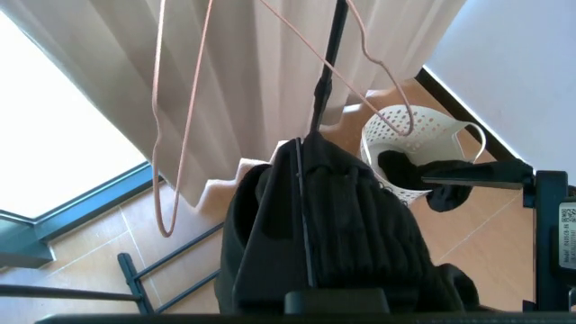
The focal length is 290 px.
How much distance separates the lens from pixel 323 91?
606mm

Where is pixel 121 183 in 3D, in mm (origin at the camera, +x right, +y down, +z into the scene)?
(-698, 97, 1259)

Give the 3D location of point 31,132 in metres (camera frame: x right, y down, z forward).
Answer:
(-0.743, -0.081, 0.862)

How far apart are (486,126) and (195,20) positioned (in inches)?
56.82

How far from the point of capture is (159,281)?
3.848 feet

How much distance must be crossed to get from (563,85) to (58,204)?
2.02m

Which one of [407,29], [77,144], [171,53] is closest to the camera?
[171,53]

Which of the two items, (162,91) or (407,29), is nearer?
(162,91)

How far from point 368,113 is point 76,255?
1480 mm

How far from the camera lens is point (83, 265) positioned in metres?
1.18

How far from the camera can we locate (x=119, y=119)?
0.68 meters

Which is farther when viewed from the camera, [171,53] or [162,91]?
[162,91]

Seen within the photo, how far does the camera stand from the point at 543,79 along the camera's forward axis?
3.725ft

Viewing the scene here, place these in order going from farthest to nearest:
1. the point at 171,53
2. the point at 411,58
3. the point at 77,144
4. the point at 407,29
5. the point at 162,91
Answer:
the point at 411,58, the point at 407,29, the point at 77,144, the point at 162,91, the point at 171,53

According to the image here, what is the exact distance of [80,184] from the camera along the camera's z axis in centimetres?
116.5

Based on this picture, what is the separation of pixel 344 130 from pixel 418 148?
361mm

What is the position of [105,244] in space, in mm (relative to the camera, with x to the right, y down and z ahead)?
(-739, 348, 1214)

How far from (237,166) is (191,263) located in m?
0.45

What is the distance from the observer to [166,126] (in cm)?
84.9

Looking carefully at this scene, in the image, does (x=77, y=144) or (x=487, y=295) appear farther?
(x=487, y=295)

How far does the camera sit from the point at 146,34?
22.74 inches

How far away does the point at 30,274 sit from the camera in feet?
3.80

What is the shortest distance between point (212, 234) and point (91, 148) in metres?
0.57
